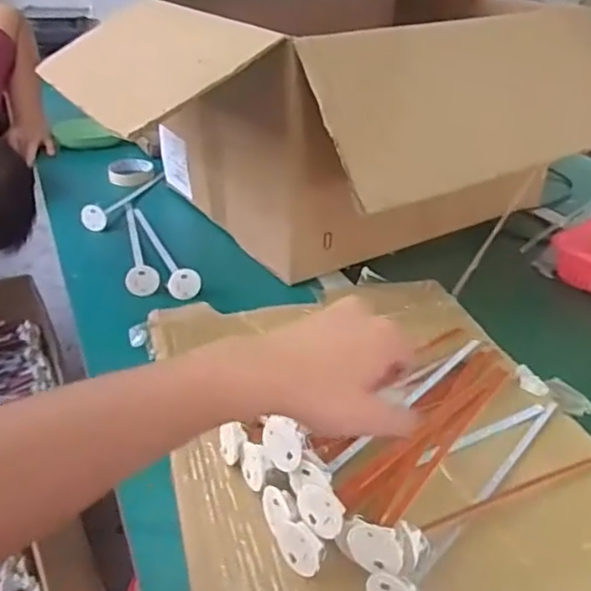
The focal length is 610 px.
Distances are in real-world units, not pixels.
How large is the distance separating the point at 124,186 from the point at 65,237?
0.23m

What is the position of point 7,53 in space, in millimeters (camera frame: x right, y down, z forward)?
(-582, -490, 1229)

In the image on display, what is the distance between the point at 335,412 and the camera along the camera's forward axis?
1.201ft

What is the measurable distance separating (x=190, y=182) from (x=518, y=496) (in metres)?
0.68

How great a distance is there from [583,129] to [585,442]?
41.6 centimetres

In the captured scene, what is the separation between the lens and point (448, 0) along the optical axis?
1.17 metres

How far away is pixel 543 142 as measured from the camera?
2.418ft

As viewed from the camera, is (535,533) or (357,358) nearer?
(357,358)

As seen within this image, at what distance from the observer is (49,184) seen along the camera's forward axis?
1116mm

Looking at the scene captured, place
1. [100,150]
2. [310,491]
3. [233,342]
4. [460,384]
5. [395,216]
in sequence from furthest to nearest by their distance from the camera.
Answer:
[100,150] → [395,216] → [460,384] → [310,491] → [233,342]

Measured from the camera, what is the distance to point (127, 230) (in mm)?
982

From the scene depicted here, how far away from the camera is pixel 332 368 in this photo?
370mm

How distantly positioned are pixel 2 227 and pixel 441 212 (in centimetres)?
73.4

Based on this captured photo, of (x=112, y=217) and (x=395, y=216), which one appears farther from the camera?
(x=112, y=217)

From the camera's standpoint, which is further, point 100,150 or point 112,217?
point 100,150

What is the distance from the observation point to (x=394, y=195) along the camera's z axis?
2.110ft

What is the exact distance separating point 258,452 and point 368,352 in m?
0.17

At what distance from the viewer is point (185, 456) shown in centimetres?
53.7

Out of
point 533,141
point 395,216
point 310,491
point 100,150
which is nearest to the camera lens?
point 310,491

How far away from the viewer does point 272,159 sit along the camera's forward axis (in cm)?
73.0

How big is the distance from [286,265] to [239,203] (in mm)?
130

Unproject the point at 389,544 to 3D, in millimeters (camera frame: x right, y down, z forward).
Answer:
(61, 163, 406)

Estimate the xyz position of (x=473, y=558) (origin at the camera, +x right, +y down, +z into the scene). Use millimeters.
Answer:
(131, 193, 457)
